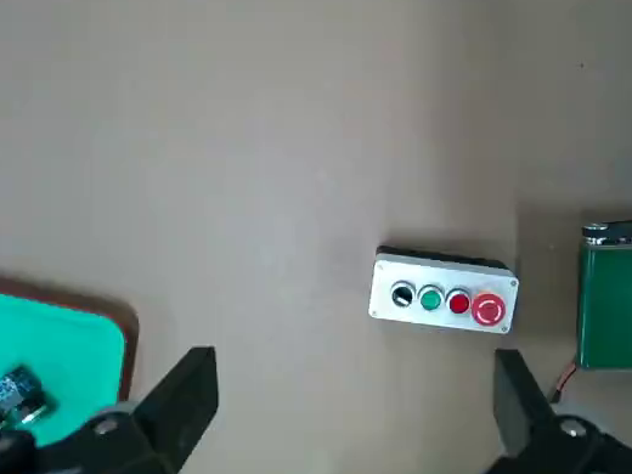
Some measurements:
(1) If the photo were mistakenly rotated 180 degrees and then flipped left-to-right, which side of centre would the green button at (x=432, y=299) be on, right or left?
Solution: Right
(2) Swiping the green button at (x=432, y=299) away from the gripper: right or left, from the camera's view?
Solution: Right
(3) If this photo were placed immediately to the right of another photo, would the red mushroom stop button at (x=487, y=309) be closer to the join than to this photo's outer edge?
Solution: No
